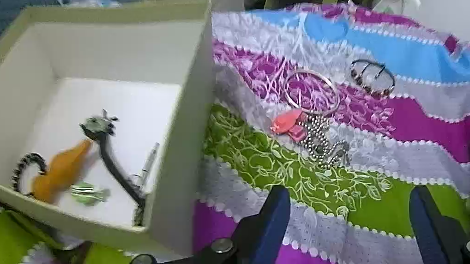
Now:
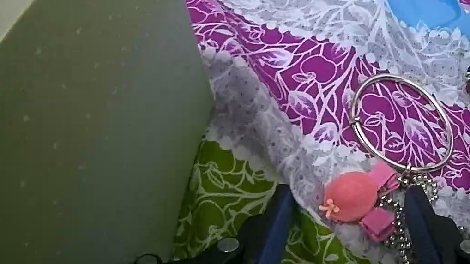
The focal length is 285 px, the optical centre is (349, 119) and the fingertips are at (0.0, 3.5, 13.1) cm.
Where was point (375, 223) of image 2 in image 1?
[294, 131]
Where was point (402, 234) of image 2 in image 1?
[309, 141]
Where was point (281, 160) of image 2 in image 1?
[248, 109]
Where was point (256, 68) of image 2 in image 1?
[235, 69]
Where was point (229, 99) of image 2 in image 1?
[223, 83]
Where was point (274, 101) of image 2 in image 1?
[246, 84]
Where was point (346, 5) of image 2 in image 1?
[279, 33]
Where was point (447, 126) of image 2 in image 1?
[336, 94]
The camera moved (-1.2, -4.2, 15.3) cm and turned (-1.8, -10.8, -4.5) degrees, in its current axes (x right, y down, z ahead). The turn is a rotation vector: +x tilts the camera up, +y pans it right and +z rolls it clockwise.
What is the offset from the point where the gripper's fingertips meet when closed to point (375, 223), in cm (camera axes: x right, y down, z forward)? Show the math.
Same point in image 1: (294, 131)
Lens distortion: small
With the camera's turn undone = (294, 131) rotated by (1.8, 10.8, 4.5) degrees = (348, 120)
Parallax in y = 120 - 223 = -103 px
Pixels from centre = 120 - 119 = 1 px
Depth = (focal length * move down - pixels from centre * move ahead) / parallax = (285 * (-4.2) - 1 * 15.3) / (-103) = (-1197 - 15.3) / (-103) = -1212.3 / (-103) = 11.8 cm
Right of the camera ≈ 1.1 cm
Down from the camera ≈ 4.5 cm
Offset = (right, down, depth) - fingertips = (1.1, 4.5, 11.8) - (0.0, 3.5, 13.1) = (1.1, 1.0, -1.3) cm
Would closing now pinch that exact spot? yes
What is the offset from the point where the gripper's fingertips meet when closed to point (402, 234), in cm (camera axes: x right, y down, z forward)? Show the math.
Same point in image 1: (309, 141)
Lens distortion: too large to triangulate
Depth ≈ 12.2 cm
Right of the camera ≈ 2.5 cm
Down from the camera ≈ 5.3 cm
Offset = (right, down, depth) - fingertips = (2.5, 5.3, 12.2) - (0.0, 3.5, 13.1) = (2.5, 1.8, -0.9) cm
Would closing now pinch that exact spot? maybe
